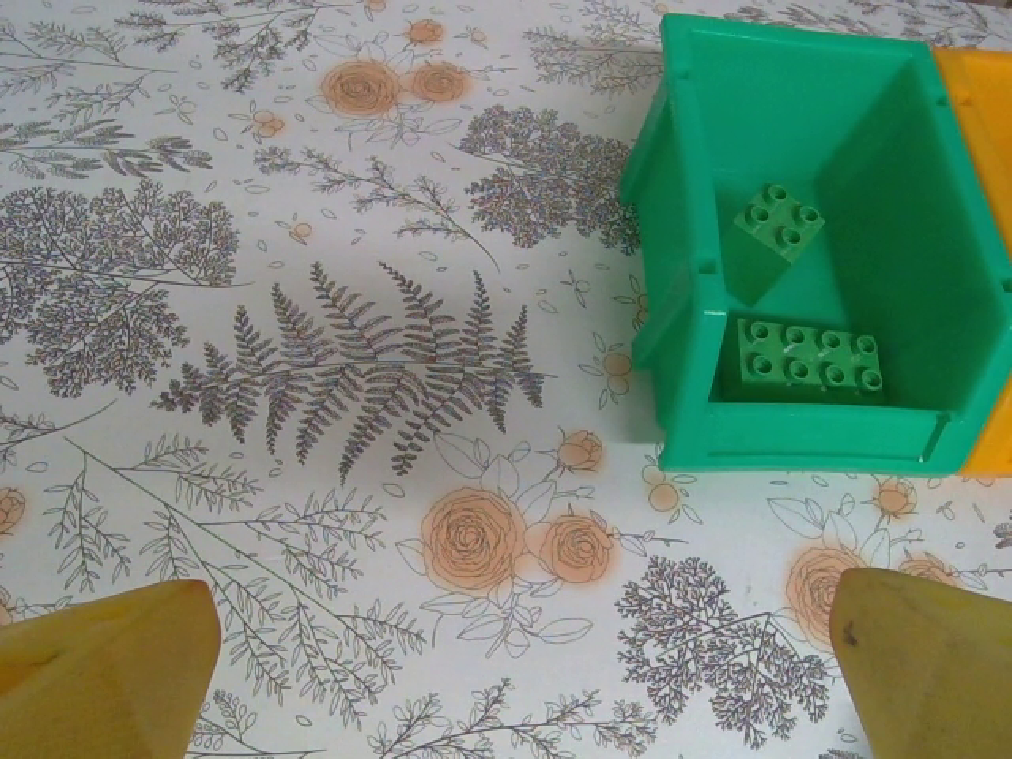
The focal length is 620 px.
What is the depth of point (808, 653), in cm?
23.7
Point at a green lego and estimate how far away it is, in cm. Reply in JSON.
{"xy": [775, 362], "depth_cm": 26.0}
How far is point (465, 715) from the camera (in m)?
0.21
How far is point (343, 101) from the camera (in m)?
0.32
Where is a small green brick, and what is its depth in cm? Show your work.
Location: (767, 236)
Endpoints: (735, 217), (789, 266)
Size in the image = sqrt((789 - 735)^2 + (266 - 217)^2) = 73 px
True size: about 3.1 cm
Distance from the camera = focal length * true size / size in the image = 620 * 3.1 / 73 = 26.3 cm
